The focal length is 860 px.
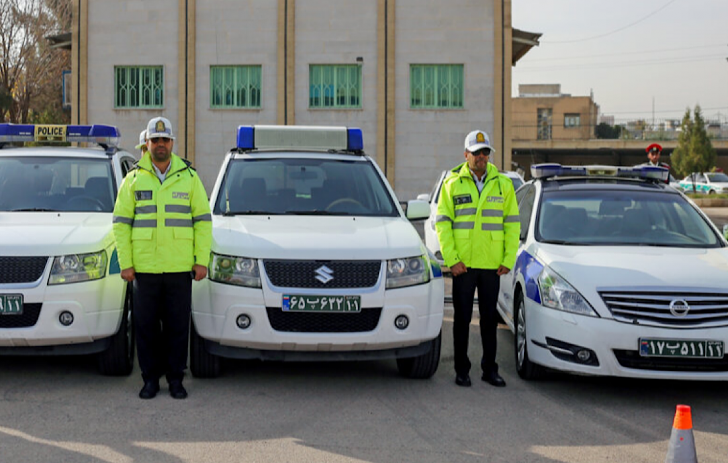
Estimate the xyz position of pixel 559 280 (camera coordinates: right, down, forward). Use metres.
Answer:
(1.39, 0.35, 6.11)

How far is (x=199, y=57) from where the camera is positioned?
1061 inches

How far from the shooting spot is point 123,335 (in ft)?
20.8

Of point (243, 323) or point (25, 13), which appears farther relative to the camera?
point (25, 13)

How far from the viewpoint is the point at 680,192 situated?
7926 millimetres

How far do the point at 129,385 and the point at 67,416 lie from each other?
2.70ft

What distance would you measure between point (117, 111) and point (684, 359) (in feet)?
79.4

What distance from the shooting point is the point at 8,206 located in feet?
24.0

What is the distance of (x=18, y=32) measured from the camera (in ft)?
130

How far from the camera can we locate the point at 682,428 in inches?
165

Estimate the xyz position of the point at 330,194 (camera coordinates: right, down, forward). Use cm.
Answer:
(-28, -31, 728)

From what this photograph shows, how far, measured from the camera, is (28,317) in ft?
19.5

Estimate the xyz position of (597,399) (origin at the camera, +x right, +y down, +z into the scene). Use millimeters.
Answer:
(1665, 1194, 6117)

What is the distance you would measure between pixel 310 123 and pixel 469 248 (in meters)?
21.0

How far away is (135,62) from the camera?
27234 millimetres

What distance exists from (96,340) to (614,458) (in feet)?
12.0

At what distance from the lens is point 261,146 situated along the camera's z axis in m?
7.92

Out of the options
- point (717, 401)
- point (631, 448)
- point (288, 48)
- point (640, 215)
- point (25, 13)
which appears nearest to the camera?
point (631, 448)

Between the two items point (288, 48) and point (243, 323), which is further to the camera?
point (288, 48)

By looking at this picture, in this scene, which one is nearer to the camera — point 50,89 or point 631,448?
point 631,448

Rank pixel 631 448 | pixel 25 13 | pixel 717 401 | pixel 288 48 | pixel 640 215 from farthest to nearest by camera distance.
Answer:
1. pixel 25 13
2. pixel 288 48
3. pixel 640 215
4. pixel 717 401
5. pixel 631 448

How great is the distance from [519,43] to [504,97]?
8.01ft

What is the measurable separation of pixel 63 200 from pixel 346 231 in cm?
271
